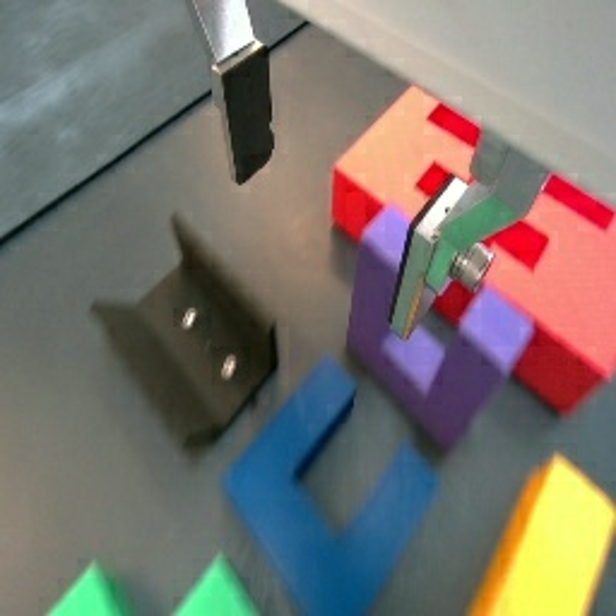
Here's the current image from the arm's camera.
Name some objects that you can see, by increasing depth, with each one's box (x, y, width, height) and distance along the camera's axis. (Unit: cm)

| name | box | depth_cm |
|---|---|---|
| yellow block | [469, 455, 147, 161] | 20.8 |
| blue U-shaped block | [224, 359, 212, 257] | 21.3 |
| purple U-shaped block | [346, 207, 188, 241] | 23.6 |
| red block with slots | [332, 89, 284, 325] | 27.5 |
| black metal bracket | [94, 217, 183, 231] | 30.5 |

